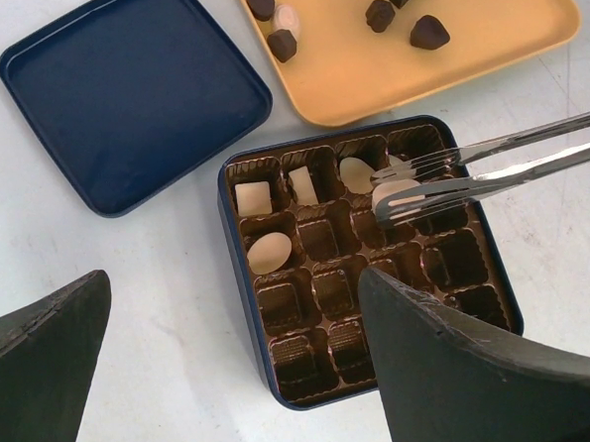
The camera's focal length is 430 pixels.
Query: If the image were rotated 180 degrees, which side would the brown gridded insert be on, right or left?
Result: Left.
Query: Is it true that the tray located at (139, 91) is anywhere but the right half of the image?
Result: Yes.
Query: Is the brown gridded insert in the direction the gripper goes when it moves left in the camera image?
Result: No.
